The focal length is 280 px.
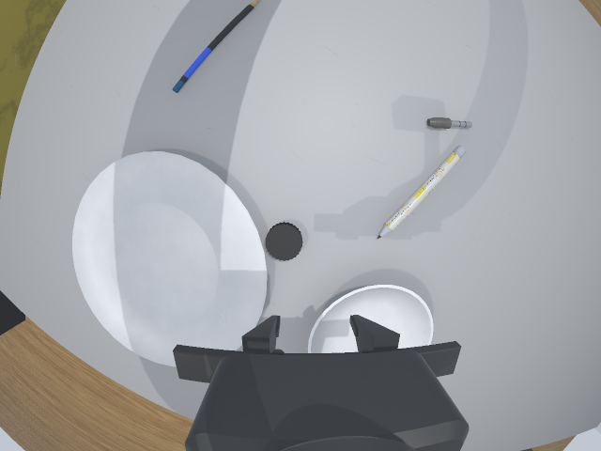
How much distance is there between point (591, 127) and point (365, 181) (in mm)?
422

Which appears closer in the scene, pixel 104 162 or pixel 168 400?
pixel 104 162

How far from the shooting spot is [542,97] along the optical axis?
237mm

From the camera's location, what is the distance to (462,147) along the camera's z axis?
9.42 inches

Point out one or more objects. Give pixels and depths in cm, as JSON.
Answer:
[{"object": "cap", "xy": [284, 241], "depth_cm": 24.7}, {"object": "plate", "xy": [168, 256], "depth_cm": 25.9}, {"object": "bowl", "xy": [377, 308], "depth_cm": 27.0}, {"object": "pen", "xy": [423, 191], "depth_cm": 24.6}, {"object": "plug", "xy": [447, 123], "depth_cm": 23.4}]

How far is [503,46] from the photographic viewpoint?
22.8cm

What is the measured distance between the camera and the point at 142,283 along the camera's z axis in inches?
10.35

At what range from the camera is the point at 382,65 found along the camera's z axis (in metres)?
0.235

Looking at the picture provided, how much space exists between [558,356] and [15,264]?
0.943 metres

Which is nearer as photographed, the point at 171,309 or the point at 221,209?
the point at 221,209

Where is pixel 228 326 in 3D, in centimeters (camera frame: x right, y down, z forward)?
(-7.4, 10.3, 26.2)

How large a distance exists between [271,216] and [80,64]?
31.7 cm

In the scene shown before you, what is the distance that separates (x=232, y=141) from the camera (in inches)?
9.69

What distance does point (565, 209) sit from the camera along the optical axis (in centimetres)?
26.1

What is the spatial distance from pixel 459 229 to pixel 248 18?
317 millimetres

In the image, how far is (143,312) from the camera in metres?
0.269

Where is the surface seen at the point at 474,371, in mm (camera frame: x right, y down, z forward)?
(246, 206, 296)
